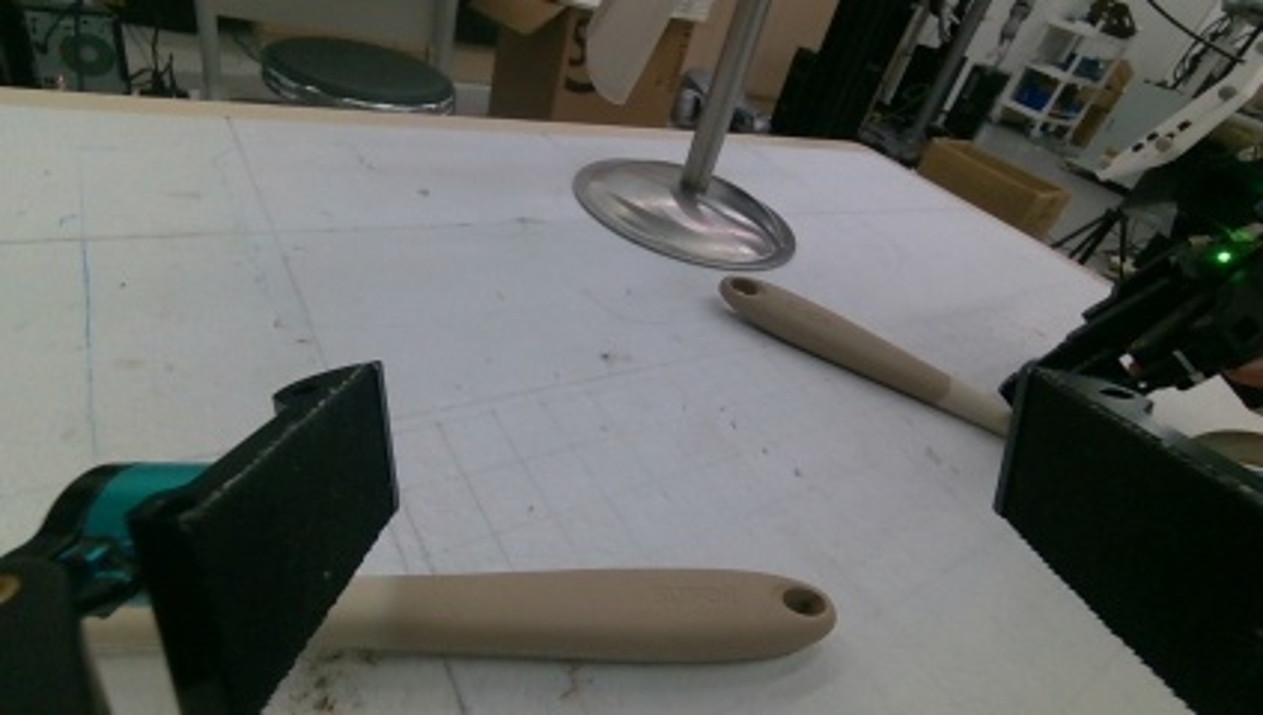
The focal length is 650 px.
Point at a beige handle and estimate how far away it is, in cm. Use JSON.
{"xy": [630, 615], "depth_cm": 16.2}
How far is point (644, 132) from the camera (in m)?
0.534
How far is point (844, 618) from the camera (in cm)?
19.8
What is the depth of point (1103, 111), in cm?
356.1
